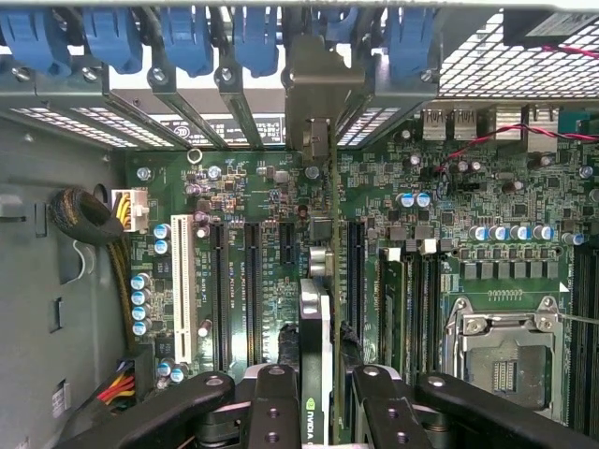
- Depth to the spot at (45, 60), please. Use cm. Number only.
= 10.0
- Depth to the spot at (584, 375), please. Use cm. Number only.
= 23.3
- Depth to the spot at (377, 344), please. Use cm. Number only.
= 22.7
